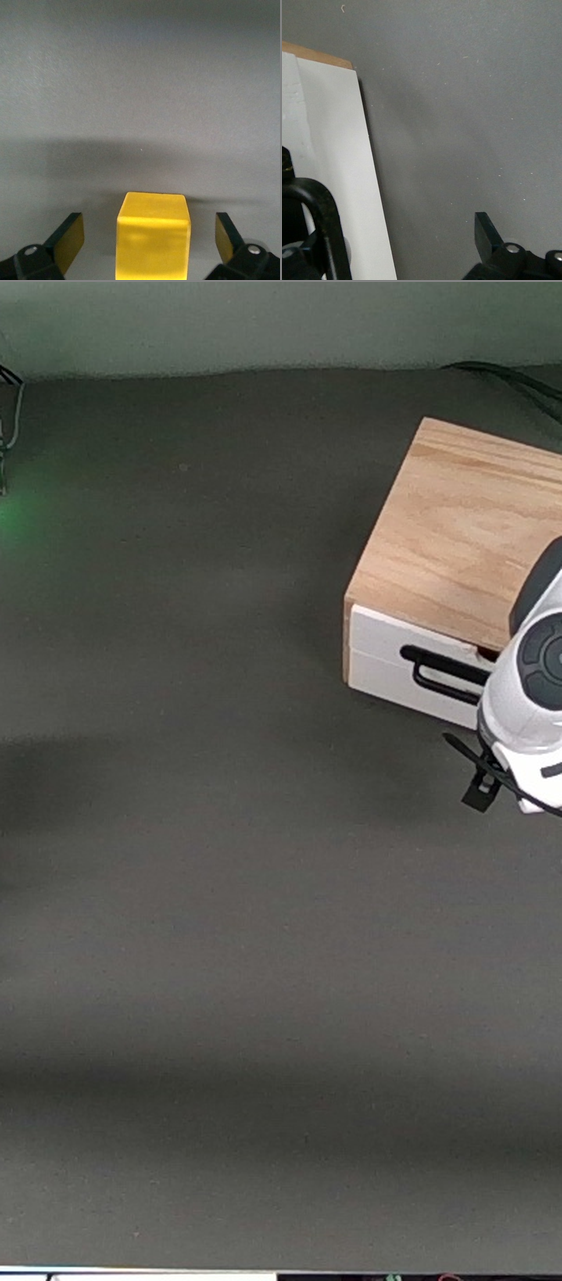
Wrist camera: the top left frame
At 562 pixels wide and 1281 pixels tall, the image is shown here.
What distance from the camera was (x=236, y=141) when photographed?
0.185 meters

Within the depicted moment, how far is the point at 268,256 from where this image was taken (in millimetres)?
97

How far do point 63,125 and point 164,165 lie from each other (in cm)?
9.1

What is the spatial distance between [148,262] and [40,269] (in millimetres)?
78

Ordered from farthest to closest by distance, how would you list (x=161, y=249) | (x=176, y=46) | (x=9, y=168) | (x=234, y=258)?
(x=9, y=168) → (x=176, y=46) → (x=161, y=249) → (x=234, y=258)

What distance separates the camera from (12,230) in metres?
0.208

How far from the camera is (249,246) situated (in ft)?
0.336

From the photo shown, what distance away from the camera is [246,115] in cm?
18.2

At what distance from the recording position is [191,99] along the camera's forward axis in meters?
0.184

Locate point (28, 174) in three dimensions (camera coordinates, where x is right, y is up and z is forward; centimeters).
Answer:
(-9.5, -2.9, 20.1)

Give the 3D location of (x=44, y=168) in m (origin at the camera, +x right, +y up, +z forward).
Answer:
(-0.081, -0.024, 0.199)

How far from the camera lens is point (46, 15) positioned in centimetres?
18.5

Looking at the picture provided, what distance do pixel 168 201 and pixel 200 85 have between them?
9.7cm

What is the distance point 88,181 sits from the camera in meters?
0.198

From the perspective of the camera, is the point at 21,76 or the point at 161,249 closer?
the point at 161,249

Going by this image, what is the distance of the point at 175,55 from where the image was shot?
181 mm

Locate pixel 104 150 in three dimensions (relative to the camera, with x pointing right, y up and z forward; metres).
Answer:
(-0.030, -0.009, 0.194)

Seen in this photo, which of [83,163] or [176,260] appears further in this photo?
[83,163]

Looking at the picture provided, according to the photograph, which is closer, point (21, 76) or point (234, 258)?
point (234, 258)

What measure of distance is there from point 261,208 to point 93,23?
0.690ft

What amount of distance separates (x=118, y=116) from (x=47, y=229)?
118mm

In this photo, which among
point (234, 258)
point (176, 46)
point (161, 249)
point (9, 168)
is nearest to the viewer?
point (234, 258)

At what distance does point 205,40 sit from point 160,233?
150 millimetres
